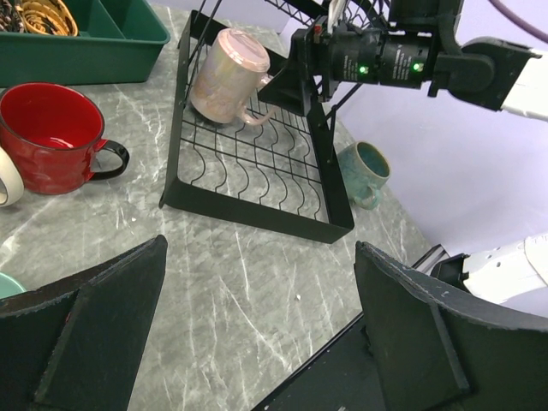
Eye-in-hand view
The dish rack seen at [258, 218] has a depth from the camera of 18 in.
Along the camera's viewing axis, point [285, 337] is 17 in out.
The range from the camera to point [158, 209] is 17 in.
The vector from point [25, 315] to the dish rack seen at [258, 218] has a length of 16 in.
The z-distance from the camera to point [46, 216] is 14 in.
The front-to-back separation from point [68, 385] back to point [116, 366] is 1 in.
When point [68, 114] and point [25, 315] are compared by distance to the camera, the closer is point [25, 315].
